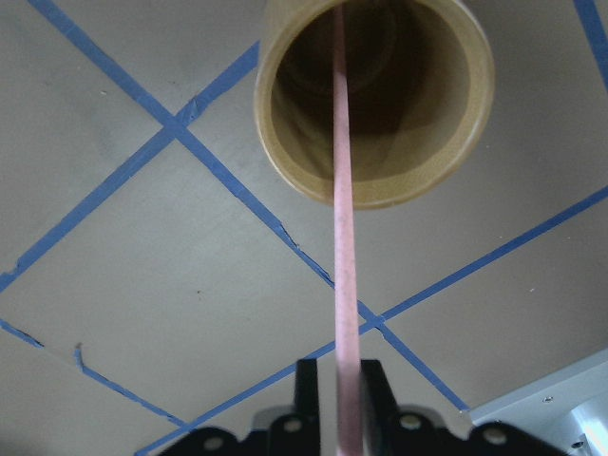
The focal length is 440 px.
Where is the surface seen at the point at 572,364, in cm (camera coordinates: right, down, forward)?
(27.3, 14.0, 45.1)

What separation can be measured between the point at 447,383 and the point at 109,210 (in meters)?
0.36

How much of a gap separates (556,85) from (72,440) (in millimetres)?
566

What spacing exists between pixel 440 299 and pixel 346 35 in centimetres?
24.1

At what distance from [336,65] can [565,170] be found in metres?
0.21

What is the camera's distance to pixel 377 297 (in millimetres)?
383

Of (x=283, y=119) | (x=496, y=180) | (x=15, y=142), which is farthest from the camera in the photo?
(x=496, y=180)

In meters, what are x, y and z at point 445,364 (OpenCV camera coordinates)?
(0.139, 0.136, 0.441)

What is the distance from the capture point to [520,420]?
1.588 ft

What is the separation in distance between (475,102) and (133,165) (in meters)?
0.23

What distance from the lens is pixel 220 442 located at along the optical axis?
105mm

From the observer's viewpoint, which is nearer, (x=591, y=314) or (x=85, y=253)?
(x=85, y=253)

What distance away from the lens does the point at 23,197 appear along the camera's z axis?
0.31 metres

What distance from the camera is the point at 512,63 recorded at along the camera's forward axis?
273mm

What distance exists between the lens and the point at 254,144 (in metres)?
0.29

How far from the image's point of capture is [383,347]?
0.42 m

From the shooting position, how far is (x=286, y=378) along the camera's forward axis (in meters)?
0.44

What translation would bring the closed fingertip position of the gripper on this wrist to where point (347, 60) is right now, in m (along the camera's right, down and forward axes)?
(0.012, -0.154, 0.095)

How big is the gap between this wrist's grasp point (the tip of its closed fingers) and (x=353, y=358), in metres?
0.02

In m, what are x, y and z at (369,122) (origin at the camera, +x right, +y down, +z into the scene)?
(0.032, -0.055, 0.227)

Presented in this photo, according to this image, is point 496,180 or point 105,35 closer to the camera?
point 105,35

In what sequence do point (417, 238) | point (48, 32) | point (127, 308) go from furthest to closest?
point (127, 308)
point (417, 238)
point (48, 32)

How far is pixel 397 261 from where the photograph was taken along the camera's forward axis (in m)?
0.36

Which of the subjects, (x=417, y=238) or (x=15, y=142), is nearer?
(x=15, y=142)

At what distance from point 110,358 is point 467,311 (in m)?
0.33

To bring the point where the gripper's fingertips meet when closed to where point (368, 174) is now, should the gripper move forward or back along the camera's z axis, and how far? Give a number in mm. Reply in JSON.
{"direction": "forward", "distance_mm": 25}

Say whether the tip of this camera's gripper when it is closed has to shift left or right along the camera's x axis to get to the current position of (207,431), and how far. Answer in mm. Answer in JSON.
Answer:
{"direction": "left", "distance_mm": 36}
